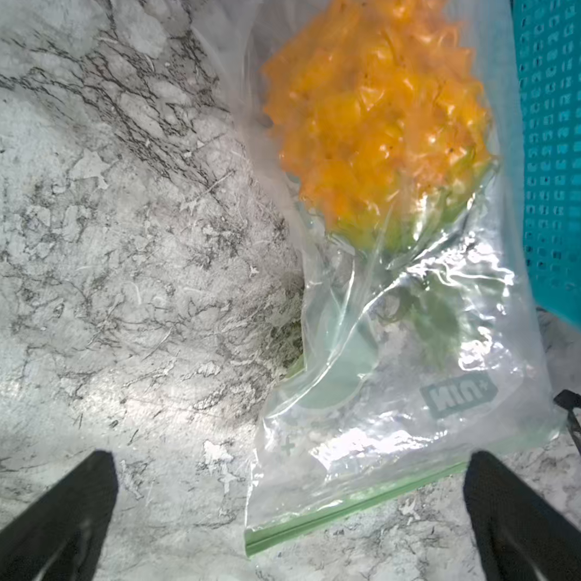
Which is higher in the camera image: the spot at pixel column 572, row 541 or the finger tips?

the finger tips

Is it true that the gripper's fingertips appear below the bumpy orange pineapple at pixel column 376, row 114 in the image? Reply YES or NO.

YES

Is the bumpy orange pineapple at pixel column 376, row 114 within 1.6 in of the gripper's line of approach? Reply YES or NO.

NO

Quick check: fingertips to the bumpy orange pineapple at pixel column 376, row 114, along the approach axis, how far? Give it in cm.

about 11.1 cm

